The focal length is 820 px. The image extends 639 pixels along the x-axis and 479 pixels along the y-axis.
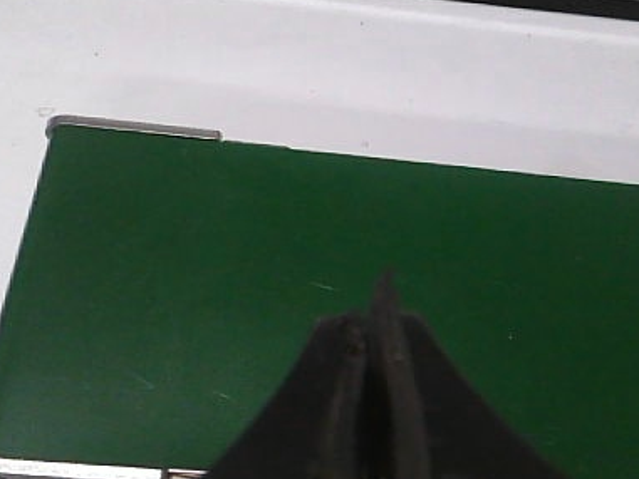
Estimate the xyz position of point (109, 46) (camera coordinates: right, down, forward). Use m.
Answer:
(-0.124, -0.115, 0.488)

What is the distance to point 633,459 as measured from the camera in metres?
0.34

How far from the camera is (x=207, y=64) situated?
19.27 inches

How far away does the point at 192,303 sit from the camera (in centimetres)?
35.7

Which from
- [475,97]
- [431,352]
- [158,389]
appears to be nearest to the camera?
[431,352]

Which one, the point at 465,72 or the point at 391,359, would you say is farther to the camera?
the point at 465,72

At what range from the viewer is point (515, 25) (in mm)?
522

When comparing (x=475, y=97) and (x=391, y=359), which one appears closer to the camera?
(x=391, y=359)

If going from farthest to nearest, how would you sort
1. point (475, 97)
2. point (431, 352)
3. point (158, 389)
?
point (475, 97)
point (158, 389)
point (431, 352)

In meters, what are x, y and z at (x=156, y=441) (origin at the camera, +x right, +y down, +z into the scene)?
(-0.063, 0.078, 0.332)

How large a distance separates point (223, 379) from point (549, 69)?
29.7 centimetres

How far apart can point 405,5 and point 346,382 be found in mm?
460

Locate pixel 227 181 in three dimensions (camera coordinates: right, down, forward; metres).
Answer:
(-0.043, -0.027, 0.382)

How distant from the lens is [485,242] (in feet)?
1.24

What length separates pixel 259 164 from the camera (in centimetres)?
38.7

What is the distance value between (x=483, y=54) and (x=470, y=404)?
452 mm

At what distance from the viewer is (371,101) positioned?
0.49 meters

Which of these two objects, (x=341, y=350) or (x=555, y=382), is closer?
(x=341, y=350)

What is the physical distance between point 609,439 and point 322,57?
275 millimetres

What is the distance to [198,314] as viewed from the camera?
0.35 m

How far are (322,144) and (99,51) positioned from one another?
143 mm

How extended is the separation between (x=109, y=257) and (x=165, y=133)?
0.07 metres

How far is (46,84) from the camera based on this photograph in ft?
1.55
